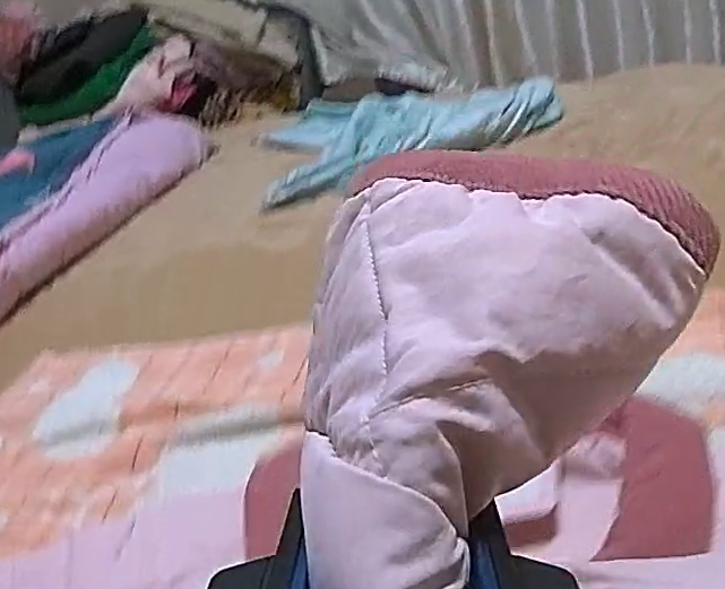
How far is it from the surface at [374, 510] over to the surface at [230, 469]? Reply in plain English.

Looks like 37.1 centimetres.

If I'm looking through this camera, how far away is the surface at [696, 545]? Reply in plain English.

I'd say 25.9 centimetres.

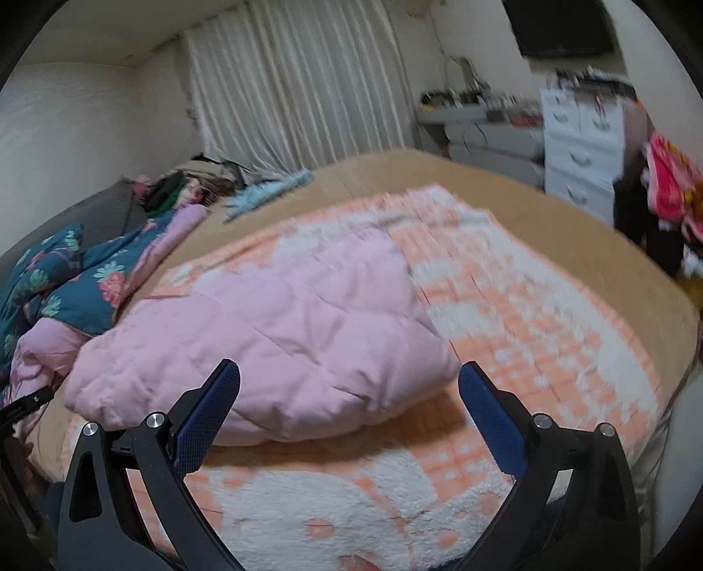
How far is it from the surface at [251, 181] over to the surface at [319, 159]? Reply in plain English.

Looks like 75.5 centimetres.

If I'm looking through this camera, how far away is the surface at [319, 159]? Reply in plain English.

I'd say 261.5 centimetres.

